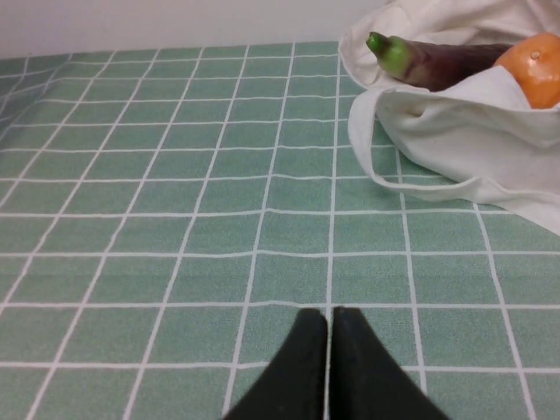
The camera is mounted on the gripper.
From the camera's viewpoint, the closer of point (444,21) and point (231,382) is point (231,382).
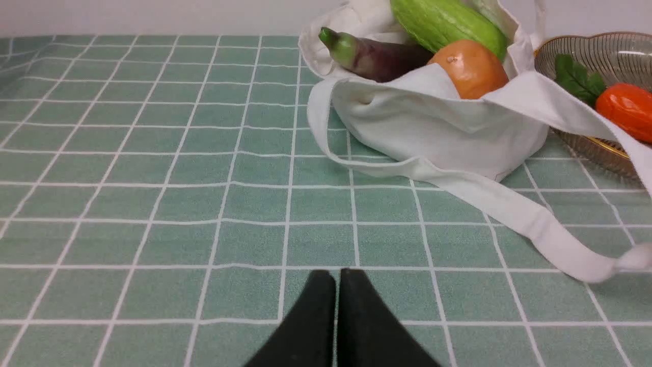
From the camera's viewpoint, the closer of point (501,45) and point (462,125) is point (462,125).
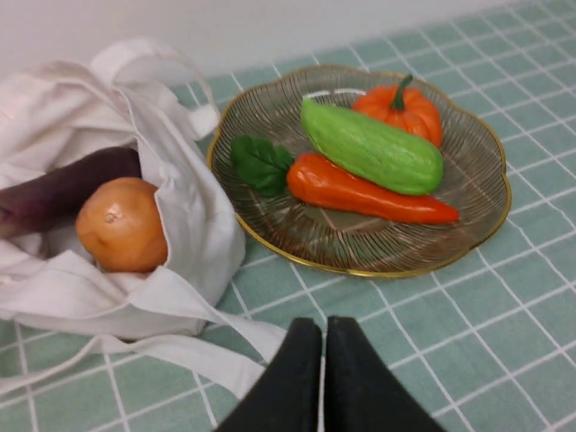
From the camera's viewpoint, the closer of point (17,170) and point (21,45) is point (17,170).
